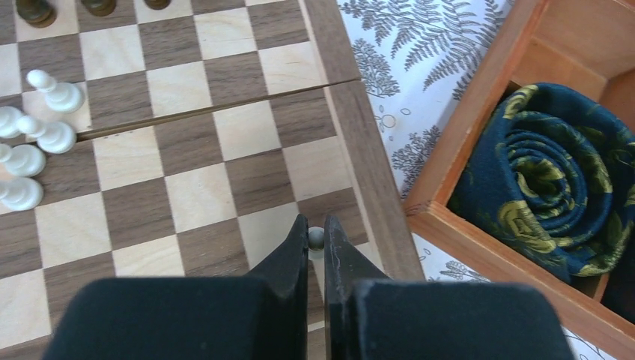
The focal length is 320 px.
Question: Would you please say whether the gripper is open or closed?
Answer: Closed, or nearly so

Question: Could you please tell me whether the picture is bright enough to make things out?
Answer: Yes, the scene is evenly lit and bright enough to see clearly.

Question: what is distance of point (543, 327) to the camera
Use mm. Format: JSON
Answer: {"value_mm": 31}

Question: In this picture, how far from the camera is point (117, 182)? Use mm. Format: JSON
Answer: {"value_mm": 160}

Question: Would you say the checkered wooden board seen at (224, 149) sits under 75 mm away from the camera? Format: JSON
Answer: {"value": false}

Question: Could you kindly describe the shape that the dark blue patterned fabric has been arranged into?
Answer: It is rolled up into a spiral.

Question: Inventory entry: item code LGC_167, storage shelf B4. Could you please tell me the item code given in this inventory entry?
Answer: LGC_167

